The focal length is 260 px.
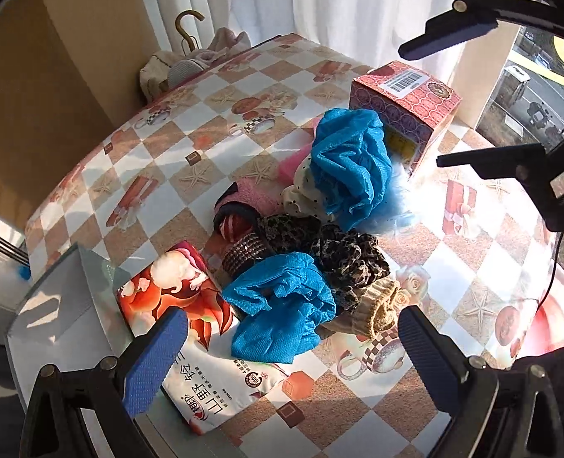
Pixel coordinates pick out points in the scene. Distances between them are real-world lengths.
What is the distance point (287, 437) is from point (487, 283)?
288mm

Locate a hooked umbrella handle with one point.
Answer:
(181, 20)

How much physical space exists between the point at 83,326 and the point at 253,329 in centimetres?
26.5

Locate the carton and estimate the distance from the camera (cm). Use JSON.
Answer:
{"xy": [406, 115], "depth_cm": 16.1}

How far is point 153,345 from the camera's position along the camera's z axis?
3.04 inches

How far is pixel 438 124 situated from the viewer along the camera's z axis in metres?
0.151

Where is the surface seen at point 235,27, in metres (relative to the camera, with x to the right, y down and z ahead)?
(-0.152, -0.628, 0.600)

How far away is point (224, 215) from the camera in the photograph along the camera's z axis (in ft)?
0.863

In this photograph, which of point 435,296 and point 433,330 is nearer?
point 433,330

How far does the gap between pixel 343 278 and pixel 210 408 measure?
5.77 inches

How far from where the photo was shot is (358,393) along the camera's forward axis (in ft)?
0.670

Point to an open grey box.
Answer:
(70,297)

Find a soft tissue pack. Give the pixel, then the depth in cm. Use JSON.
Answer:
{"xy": [215, 380], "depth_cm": 16.4}

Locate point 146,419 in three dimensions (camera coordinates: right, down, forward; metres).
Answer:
(-0.096, 0.131, 0.121)

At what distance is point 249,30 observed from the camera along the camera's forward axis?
1.884ft

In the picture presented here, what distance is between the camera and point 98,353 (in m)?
0.232

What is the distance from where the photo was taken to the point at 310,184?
21.2 cm

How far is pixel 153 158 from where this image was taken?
36.1cm

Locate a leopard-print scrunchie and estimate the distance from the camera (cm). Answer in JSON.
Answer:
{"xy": [340, 256], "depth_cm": 20.0}

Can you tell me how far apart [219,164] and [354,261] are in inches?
9.23

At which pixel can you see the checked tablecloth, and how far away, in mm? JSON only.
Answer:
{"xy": [381, 401], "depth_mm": 196}

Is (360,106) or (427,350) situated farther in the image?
(360,106)

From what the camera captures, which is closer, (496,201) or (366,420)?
(366,420)
